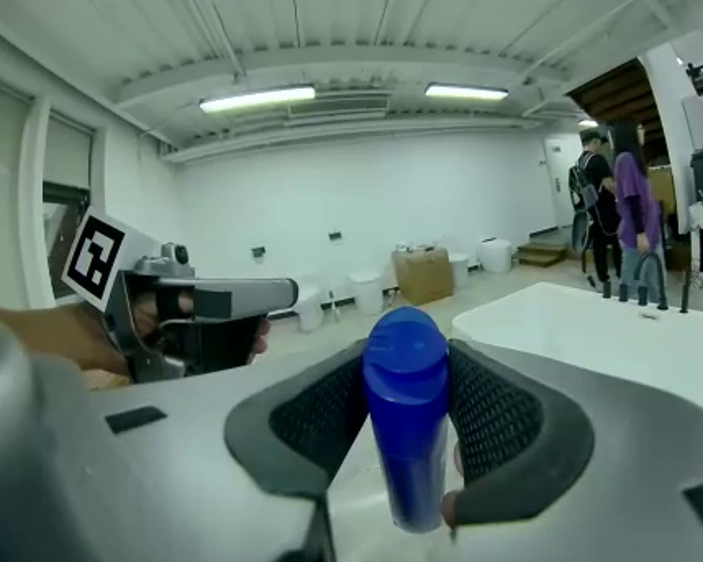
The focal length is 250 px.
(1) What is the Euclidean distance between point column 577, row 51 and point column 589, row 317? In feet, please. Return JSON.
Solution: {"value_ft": 10.7}
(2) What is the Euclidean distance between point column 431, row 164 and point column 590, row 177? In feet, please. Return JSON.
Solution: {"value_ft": 7.9}
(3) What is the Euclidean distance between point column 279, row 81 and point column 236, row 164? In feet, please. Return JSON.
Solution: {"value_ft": 4.9}
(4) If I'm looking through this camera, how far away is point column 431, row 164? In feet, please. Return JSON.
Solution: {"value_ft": 11.3}
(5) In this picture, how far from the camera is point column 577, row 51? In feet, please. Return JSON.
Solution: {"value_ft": 4.3}
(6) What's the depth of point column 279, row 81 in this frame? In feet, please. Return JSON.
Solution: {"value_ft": 7.1}
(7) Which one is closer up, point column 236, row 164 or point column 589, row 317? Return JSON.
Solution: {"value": "point column 589, row 317"}
